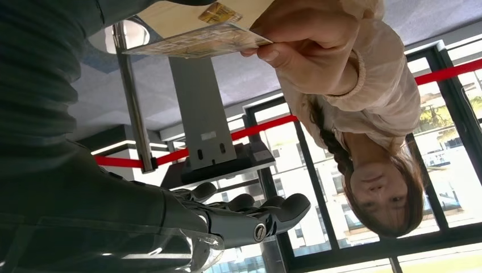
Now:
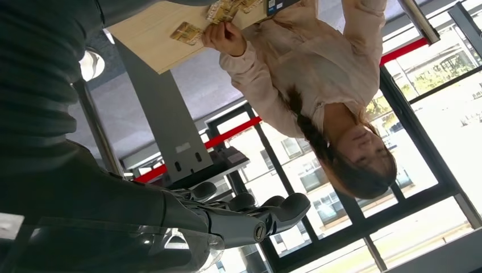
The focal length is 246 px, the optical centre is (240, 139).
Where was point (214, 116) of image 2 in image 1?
[253, 103]
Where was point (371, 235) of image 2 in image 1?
[399, 257]
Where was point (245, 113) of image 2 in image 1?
[286, 104]
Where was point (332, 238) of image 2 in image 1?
[354, 250]
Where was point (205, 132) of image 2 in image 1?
[241, 117]
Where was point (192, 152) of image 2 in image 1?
[217, 142]
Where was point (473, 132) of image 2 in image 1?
out of view
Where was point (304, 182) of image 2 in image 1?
[336, 183]
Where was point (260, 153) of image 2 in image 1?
[295, 145]
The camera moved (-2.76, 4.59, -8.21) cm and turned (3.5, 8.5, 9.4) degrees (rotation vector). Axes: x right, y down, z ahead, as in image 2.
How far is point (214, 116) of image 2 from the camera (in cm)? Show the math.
Match in image 1: (253, 103)
Lens distortion: small
Without the rotation = (253, 103) rotated by (-3.5, -8.5, -9.4) degrees = (212, 119)
Disparity in y = 119 - 116 = 3 px, too small to triangulate
Depth ≈ 354.7 cm
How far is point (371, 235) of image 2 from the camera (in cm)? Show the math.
Match in image 1: (399, 257)
Lens distortion: small
Without the rotation = (399, 257) rotated by (-3.5, -8.5, -9.4) degrees = (372, 242)
Disparity in y = 242 - 235 = 7 px, too small to triangulate
Depth ≈ 313.5 cm
